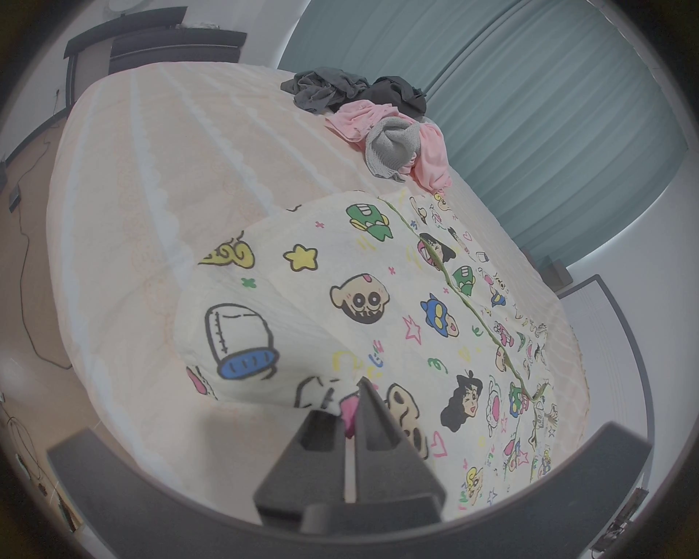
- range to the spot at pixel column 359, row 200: 18.5cm
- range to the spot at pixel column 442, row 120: 101.4cm
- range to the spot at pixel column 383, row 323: 13.3cm
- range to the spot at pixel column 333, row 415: 7.1cm
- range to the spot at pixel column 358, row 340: 11.5cm
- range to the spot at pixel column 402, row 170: 33.0cm
